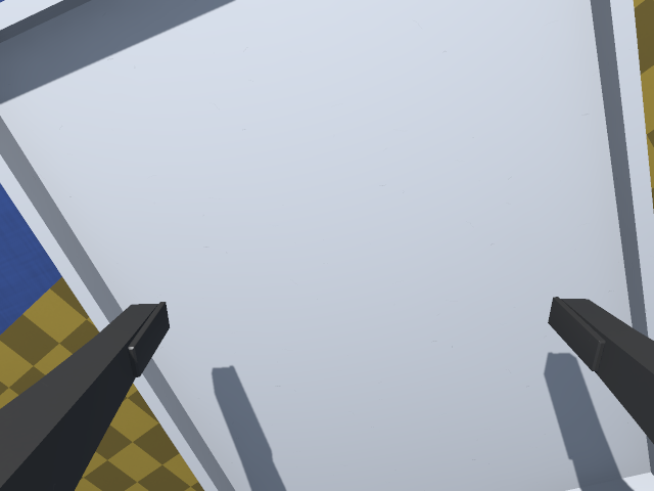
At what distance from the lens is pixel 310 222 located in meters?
0.131

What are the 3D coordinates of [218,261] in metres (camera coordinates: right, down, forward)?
(-0.034, 0.005, 0.137)

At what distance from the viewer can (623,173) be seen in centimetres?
11.8

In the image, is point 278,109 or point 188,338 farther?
point 188,338

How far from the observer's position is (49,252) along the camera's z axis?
0.128 meters

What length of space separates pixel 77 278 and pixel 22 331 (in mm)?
43

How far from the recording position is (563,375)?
5.92 inches

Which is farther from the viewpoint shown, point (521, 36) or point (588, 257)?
point (588, 257)

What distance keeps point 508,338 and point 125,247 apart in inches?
4.98

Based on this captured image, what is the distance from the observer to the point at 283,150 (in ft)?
0.405

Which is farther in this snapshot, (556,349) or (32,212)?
(556,349)

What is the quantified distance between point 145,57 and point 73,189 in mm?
45

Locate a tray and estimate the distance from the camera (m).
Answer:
(348, 226), 0.132 m

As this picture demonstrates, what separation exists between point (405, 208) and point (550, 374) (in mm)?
80

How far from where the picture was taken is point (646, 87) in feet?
0.385

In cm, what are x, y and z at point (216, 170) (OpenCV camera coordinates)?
(-3.2, -2.2, 12.6)

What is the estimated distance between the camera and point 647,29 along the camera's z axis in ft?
0.367

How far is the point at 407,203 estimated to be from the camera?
128 millimetres
